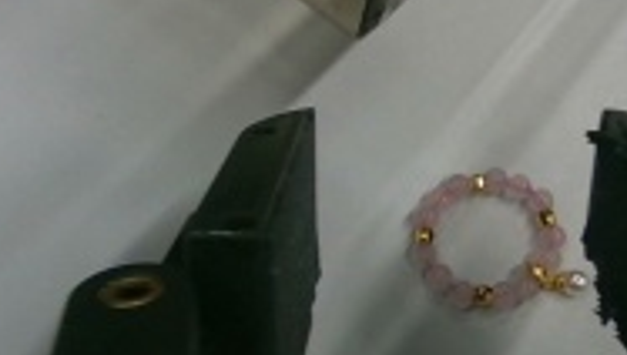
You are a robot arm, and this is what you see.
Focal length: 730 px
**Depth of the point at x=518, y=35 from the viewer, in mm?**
149 millimeters

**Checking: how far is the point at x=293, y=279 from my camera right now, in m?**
0.084 meters

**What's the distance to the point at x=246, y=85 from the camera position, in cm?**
14.0 centimeters

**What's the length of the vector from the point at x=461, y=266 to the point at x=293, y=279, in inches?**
2.0 inches

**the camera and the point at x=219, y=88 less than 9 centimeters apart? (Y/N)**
N

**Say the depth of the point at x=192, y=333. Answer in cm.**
6.5 centimeters

